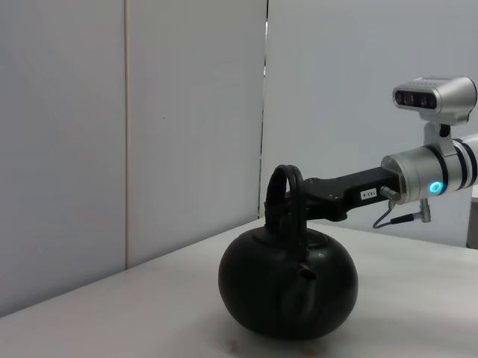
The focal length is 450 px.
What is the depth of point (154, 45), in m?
0.63
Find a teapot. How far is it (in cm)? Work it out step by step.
Pixel: (289, 281)
Edge pixels: (222, 298), (326, 235)
Apparent span = sqrt((326 - 222)^2 + (298 - 235)^2) = 122 px
True span ≈ 11.5 cm
Depth = focal length * true span / apparent span = 450 * 11.5 / 122 = 42.4 cm
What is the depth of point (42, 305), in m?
0.51
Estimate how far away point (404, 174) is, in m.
0.46
